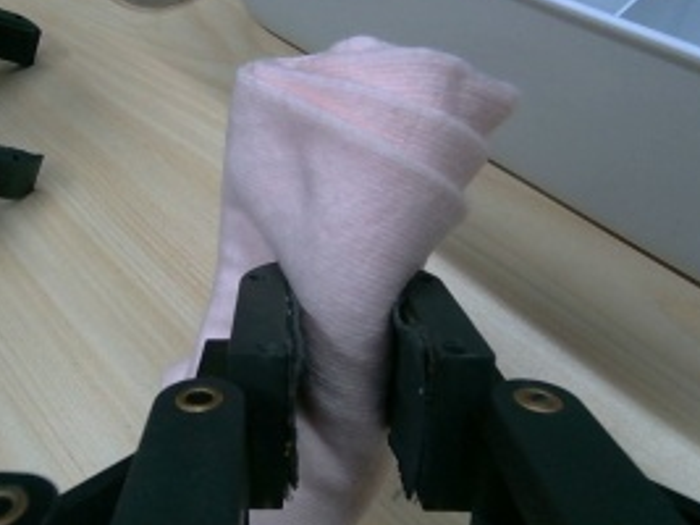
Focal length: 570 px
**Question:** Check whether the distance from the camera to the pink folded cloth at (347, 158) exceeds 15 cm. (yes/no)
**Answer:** No.

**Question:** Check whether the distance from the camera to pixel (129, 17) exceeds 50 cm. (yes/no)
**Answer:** No.

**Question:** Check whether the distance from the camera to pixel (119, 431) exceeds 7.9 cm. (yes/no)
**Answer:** Yes.

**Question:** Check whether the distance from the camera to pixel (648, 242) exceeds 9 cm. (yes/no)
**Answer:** Yes.

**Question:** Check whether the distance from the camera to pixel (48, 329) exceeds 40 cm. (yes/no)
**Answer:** No.

